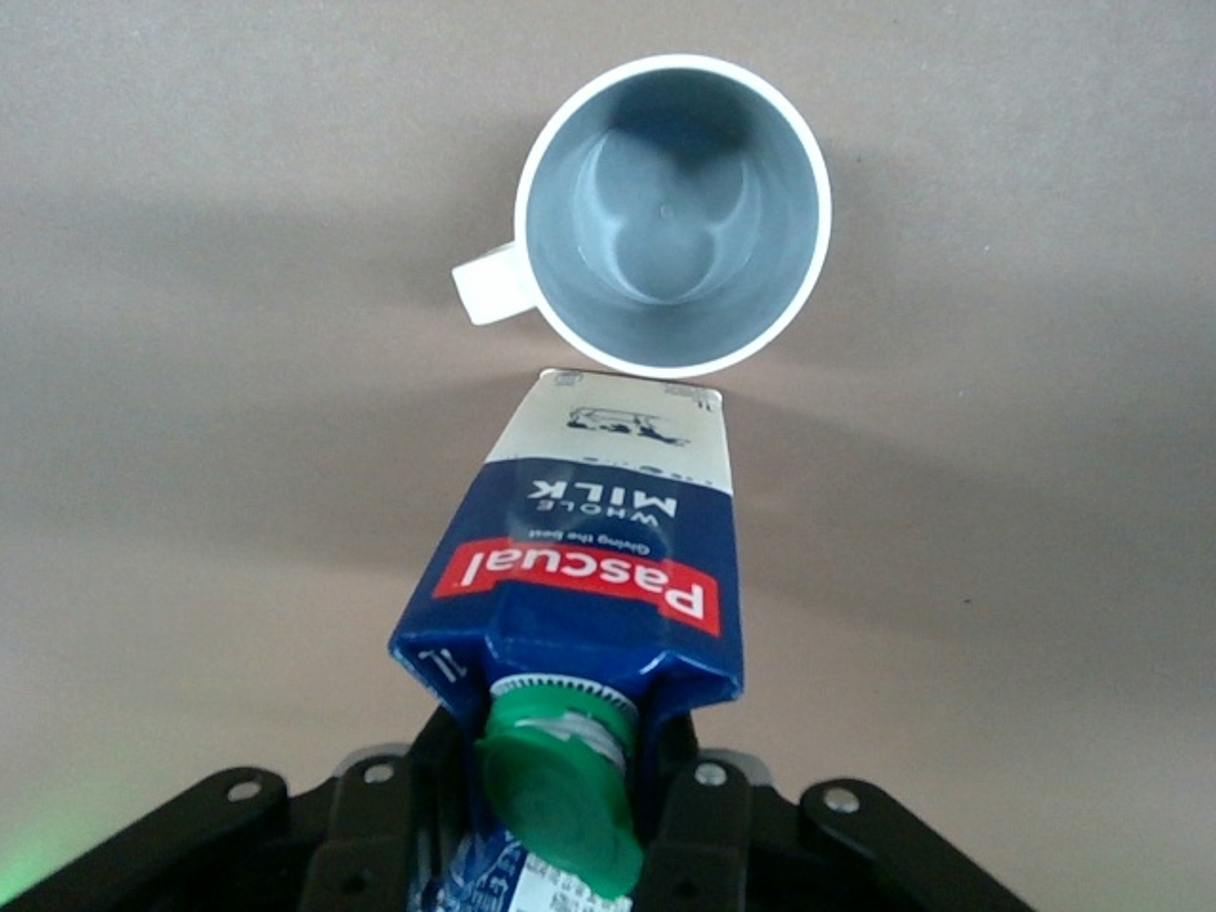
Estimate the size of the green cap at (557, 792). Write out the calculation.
True size: about 3.3 cm
Edges: (551, 685), (562, 869)
Size in pixels = sqrt((562 - 551)^2 + (869 - 685)^2) = 184 px
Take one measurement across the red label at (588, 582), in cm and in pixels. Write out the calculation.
True size: about 5.4 cm
Edges: (449, 563), (717, 600)
Size in pixels = sqrt((717 - 449)^2 + (600 - 563)^2) = 271 px
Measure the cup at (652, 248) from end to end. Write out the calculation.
True size: about 8.0 cm
Edges: (587, 354), (759, 79)
Size in pixels = sqrt((759 - 587)^2 + (354 - 79)^2) = 324 px
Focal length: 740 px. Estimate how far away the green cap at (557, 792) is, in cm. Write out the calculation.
Distance = focal length * true size / size in pixels = 740 * 3.3 / 184 = 13.3 cm
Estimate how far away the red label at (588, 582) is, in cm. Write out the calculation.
Distance = focal length * true size / size in pixels = 740 * 5.4 / 271 = 14.7 cm
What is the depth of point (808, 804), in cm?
10.9
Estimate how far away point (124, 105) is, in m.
0.277
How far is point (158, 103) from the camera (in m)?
0.276
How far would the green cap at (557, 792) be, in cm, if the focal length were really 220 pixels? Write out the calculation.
Distance = focal length * true size / size in pixels = 220 * 3.3 / 184 = 3.9 cm
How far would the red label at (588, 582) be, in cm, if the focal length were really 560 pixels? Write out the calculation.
Distance = focal length * true size / size in pixels = 560 * 5.4 / 271 = 11.2 cm
